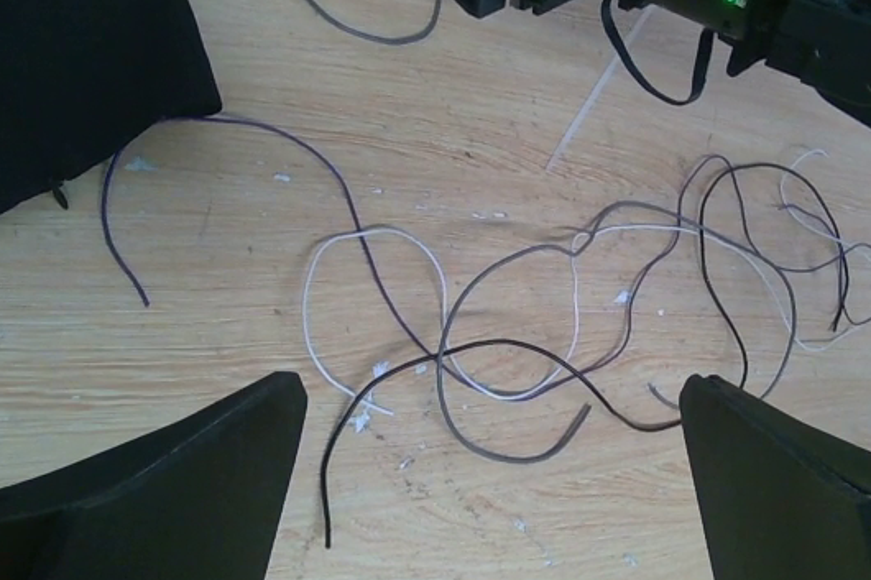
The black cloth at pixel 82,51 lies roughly 24.2 cm from the fingertips.
